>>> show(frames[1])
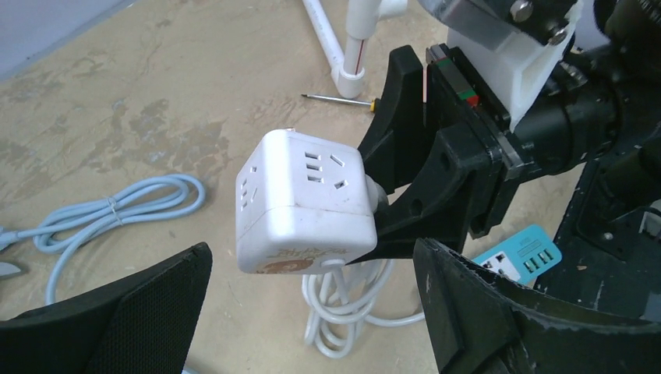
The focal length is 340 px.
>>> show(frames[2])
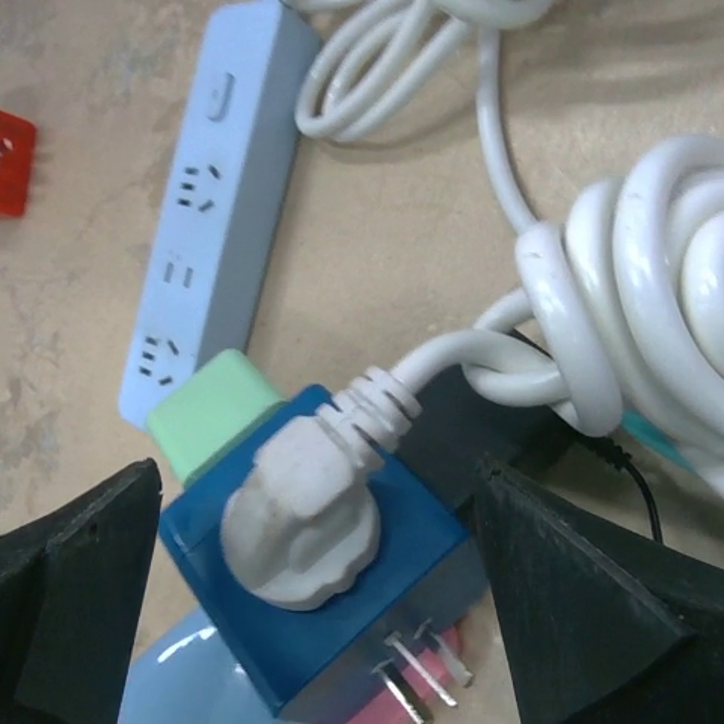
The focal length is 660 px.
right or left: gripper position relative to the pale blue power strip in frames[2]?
right
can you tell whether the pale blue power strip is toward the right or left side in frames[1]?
right
